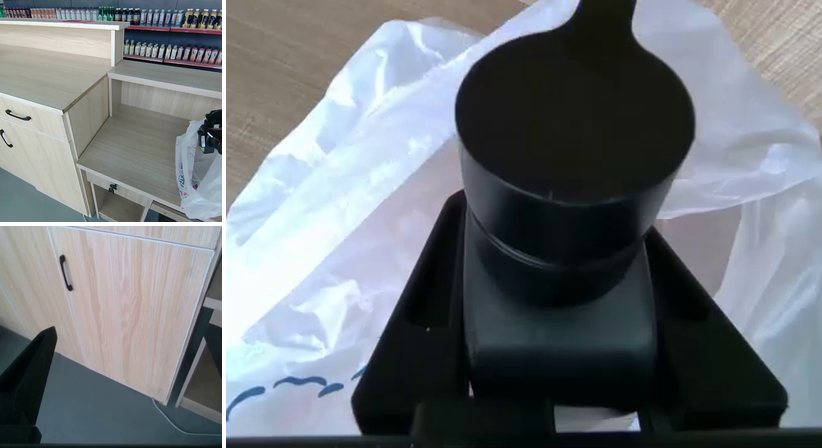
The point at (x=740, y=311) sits 237 millimetres from the camera.
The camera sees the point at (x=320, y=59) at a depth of 229 millimetres.
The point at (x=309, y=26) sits 235 millimetres from the camera.
